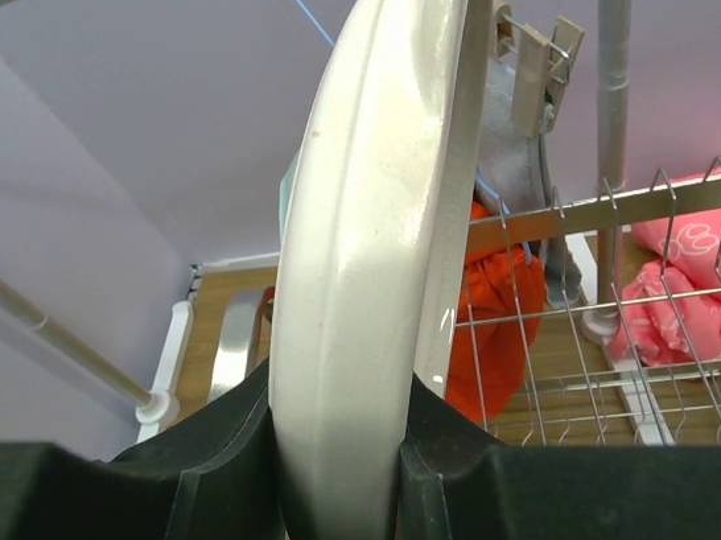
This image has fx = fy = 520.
Depth of the spot at pixel [645, 156] from the viewer?
Answer: ~68.4 cm
What's the distance to the spot at pixel [662, 490] from the camera position?
Answer: ~3.1 cm
How far apart are the spot at pixel [645, 156] and the spot at pixel [219, 456] in real space, point to point?
Answer: ~75.1 cm
